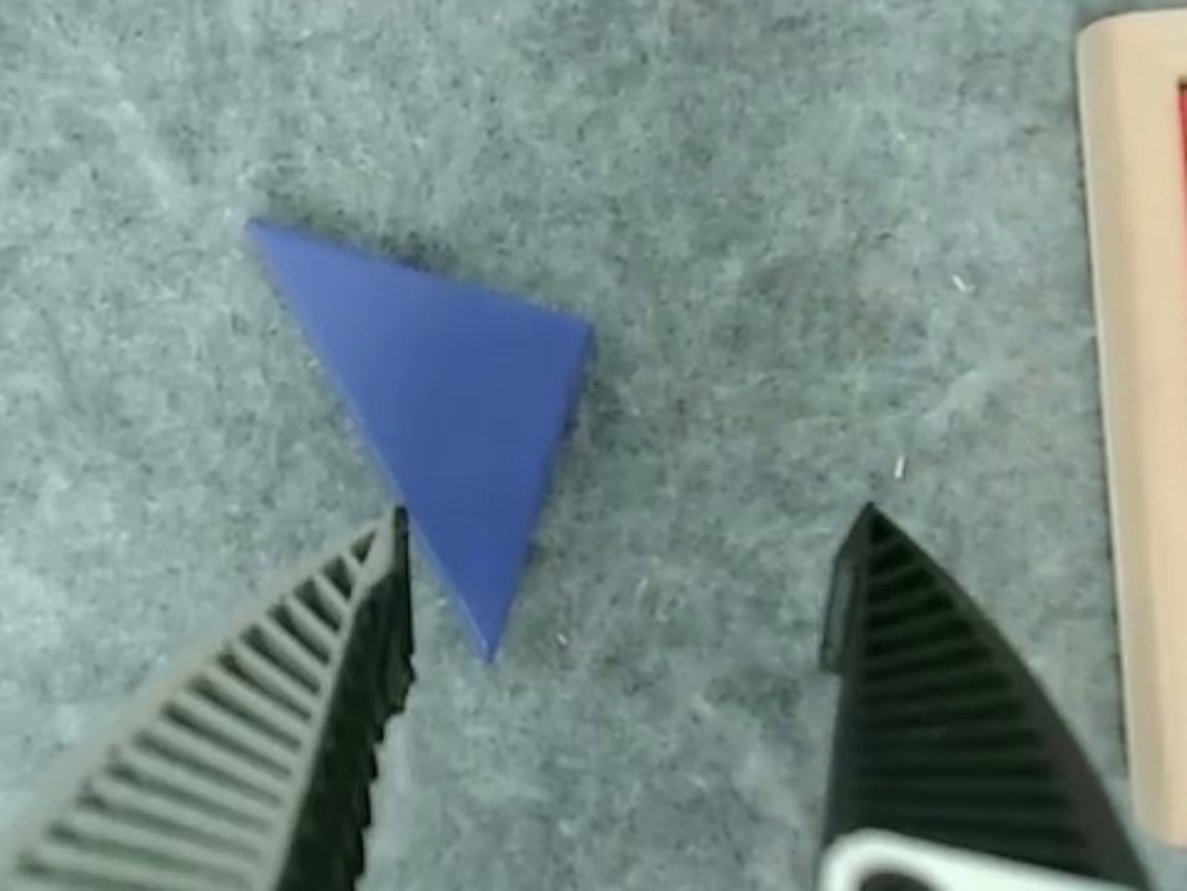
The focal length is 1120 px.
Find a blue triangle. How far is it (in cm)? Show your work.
Location: (444, 396)
Endpoints: (369, 442), (584, 321)
Size in the image = √((584 - 369)² + (442 - 321)²) = 247 px
Actual size ≈ 3.3 cm
Distance = focal length × actual size / size in the image = 1120 × 3.3 / 247 = 15.0 cm
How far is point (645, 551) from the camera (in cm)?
16.3
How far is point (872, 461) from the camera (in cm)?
16.7
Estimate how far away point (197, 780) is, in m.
0.086
